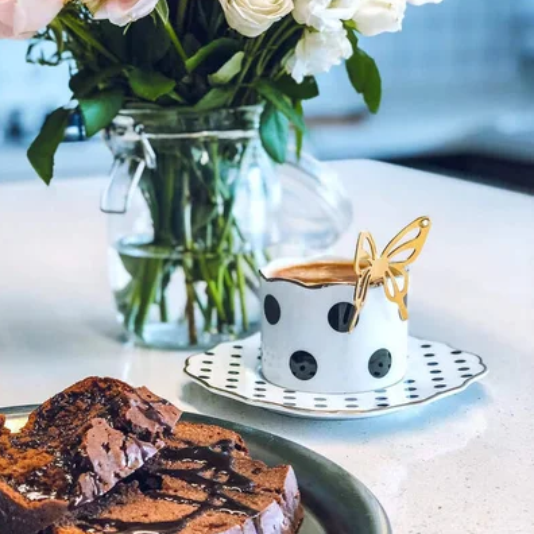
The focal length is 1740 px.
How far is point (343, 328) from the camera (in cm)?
87.7
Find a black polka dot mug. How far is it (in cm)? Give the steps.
Location: (328, 329)
Endpoints: (260, 289), (403, 375)
Span in pixels = √((403 − 260)² + (375 − 289)²) = 167 px
True span ≈ 8.5 cm
Distance from the camera = focal length × true span ÷ span in pixels = 1740 × 8.5 ÷ 167 = 88.6 cm
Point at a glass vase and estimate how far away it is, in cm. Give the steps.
Location: (189, 223)
Endpoints: (186, 347), (192, 112)
Span in pixels = √((192 − 186)² + (347 − 112)²) = 235 px
True span ≈ 13.5 cm
Distance from the camera = focal length × true span ÷ span in pixels = 1740 × 13.5 ÷ 235 = 100.0 cm
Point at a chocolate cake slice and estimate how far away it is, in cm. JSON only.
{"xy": [180, 522], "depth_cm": 69.5}
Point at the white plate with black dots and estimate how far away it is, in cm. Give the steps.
Location: (411, 391)
Endpoints: (185, 372), (484, 375)
Span in pixels = √((484 − 185)² + (375 − 372)²) = 299 px
True span ≈ 15.5 cm
Distance from the camera = focal length × true span ÷ span in pixels = 1740 × 15.5 ÷ 299 = 90.2 cm
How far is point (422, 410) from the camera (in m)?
0.878
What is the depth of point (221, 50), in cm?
93.5
